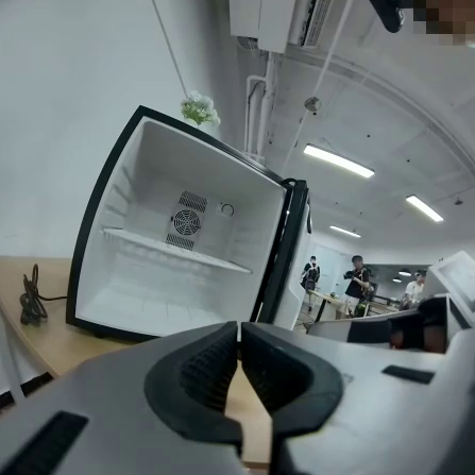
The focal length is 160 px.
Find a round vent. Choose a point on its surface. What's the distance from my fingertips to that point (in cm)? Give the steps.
Where the fingertips would meet: at (251, 316), depth ~ 11.0 cm
Round vent: at (186, 221), depth ~ 50.6 cm
Forward = object depth - fingertip depth = 50.6 - 11.0 = 39.6 cm
Right of the fingertips ~ -18.5 cm
Down from the fingertips ~ -12.3 cm
Straight-line distance = sqrt(forward**2 + right**2 + down**2) = sqrt(39.6**2 + (-18.5)**2 + (-12.3)**2) = 45.4 cm
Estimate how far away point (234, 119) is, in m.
2.591
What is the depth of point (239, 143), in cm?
330.4
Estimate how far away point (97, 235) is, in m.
0.246
